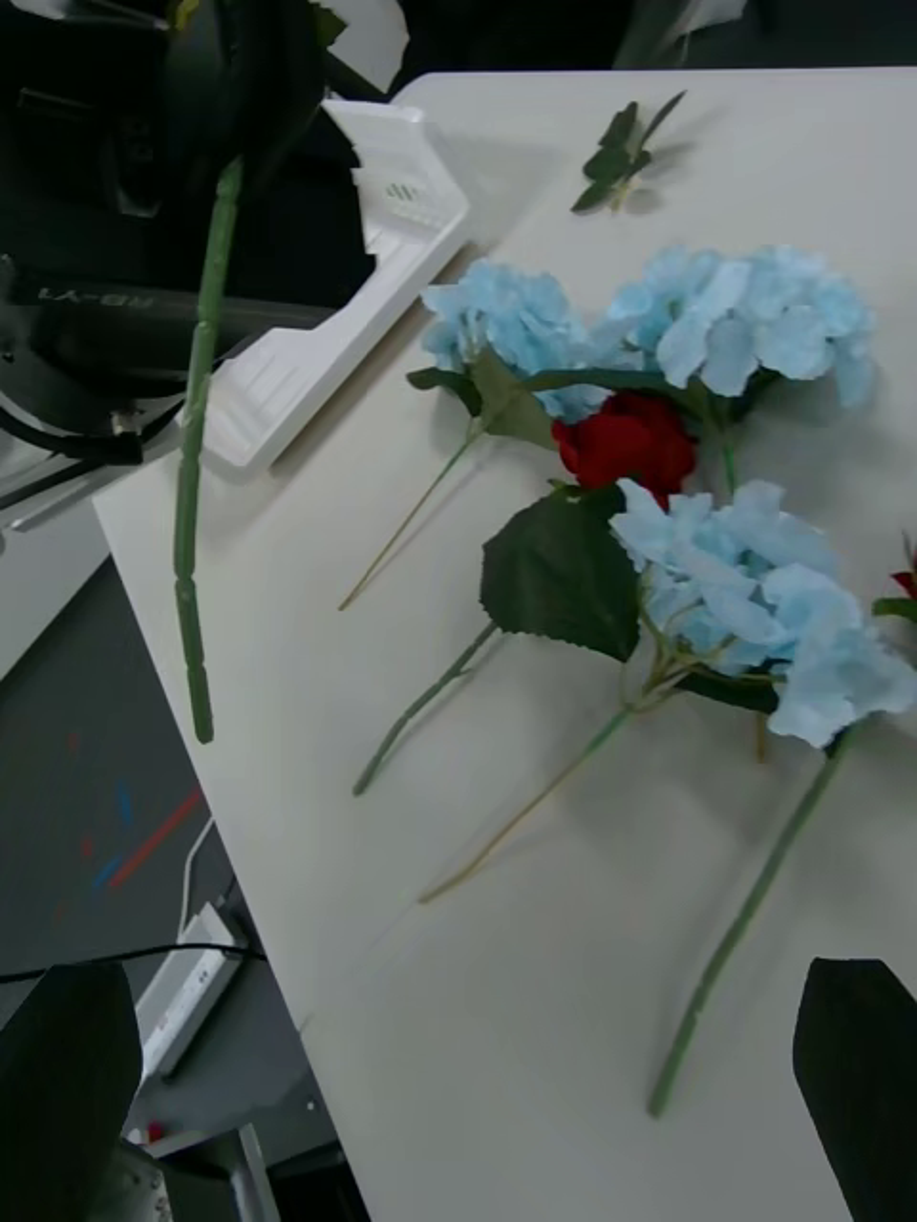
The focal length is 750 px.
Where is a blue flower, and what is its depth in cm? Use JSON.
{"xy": [746, 583], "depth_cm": 30.1}
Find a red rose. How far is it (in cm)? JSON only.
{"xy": [650, 443], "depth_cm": 41.9}
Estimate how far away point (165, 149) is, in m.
0.194
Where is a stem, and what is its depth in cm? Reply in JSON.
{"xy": [660, 1096], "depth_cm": 31.8}
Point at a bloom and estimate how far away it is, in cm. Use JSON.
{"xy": [715, 319], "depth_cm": 36.1}
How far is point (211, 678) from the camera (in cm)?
65.3
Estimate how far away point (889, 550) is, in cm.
36.5
